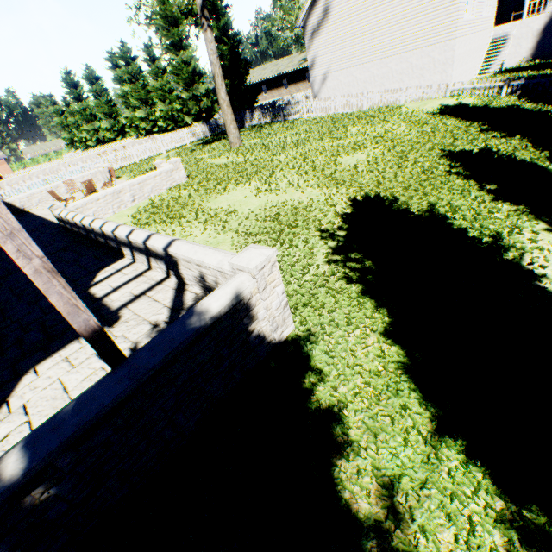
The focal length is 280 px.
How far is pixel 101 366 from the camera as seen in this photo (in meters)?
3.81

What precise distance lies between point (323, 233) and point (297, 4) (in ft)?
311

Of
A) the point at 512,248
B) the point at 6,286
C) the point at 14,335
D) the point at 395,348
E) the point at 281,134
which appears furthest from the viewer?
the point at 281,134

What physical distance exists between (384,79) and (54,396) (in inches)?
949

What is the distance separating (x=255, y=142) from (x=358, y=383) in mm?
17621

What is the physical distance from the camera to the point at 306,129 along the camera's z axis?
56.9 ft

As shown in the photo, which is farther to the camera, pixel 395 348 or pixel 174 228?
pixel 174 228

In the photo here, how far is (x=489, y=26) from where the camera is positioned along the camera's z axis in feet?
68.6

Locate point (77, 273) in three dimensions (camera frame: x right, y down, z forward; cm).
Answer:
(-483, -5, 671)

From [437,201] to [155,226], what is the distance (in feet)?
26.7

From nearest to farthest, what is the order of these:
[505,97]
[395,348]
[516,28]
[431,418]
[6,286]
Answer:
1. [431,418]
2. [395,348]
3. [6,286]
4. [505,97]
5. [516,28]

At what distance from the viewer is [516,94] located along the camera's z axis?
546 inches

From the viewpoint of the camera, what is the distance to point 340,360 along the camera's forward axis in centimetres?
394

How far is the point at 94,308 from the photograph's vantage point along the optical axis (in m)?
5.16

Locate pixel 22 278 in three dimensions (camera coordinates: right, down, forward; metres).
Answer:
(-6.71, 0.06, 7.32)

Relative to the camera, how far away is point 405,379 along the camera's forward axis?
3.66m

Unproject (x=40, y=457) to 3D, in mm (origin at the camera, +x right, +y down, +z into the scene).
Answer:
(-1718, 1327, 2018)

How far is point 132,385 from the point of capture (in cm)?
242

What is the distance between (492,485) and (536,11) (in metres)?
34.0

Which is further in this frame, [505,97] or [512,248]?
[505,97]

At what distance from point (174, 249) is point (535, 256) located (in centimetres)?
670

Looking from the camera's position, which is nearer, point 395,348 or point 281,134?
point 395,348

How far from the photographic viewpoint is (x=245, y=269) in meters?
3.25
